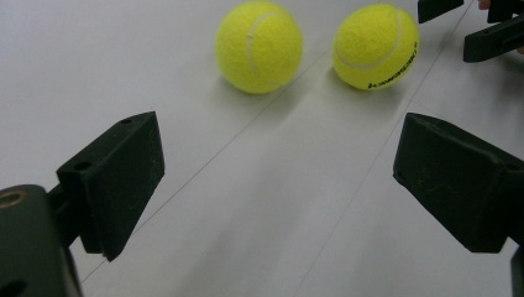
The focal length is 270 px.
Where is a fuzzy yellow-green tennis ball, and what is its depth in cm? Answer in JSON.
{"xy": [258, 35], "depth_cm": 17.4}
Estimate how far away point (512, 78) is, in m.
0.273
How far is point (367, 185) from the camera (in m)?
0.186
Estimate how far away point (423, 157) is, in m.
0.082
